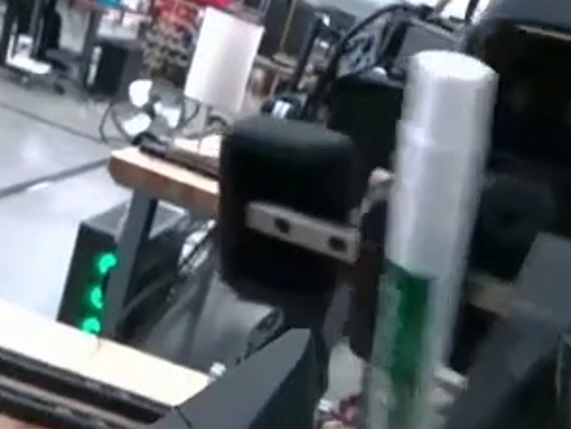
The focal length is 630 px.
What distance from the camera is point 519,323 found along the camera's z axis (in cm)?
14.3

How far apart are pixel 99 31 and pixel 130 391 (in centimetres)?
484.0

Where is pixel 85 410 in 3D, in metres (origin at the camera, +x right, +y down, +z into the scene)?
(-0.194, 0.196, 0.649)

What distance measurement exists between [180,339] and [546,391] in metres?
2.225

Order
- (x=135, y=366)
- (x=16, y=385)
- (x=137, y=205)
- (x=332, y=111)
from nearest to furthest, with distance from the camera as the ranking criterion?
(x=332, y=111) → (x=16, y=385) → (x=135, y=366) → (x=137, y=205)

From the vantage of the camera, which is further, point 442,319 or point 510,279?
point 510,279

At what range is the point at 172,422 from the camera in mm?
72

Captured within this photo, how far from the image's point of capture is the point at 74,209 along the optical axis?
143.19 inches

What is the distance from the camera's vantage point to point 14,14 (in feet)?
17.161

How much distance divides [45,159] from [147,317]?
2391 mm

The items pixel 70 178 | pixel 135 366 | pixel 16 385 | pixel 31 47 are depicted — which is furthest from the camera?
pixel 31 47

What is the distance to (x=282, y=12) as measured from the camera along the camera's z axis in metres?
4.405

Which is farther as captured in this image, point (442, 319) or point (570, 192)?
point (570, 192)

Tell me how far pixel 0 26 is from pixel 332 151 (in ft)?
18.905

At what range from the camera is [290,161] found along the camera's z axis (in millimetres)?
202

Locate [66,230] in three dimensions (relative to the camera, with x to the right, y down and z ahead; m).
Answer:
(-1.066, 0.091, 3.340)

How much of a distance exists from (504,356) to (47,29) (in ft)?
18.320

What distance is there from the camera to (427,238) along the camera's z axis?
0.111 m

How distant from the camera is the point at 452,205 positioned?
10.9 centimetres

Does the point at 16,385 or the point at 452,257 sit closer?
the point at 452,257

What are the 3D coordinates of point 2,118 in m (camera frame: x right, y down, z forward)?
(-1.929, -0.652, 4.792)

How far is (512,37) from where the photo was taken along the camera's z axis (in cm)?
16.9

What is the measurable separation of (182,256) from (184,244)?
5.5 centimetres
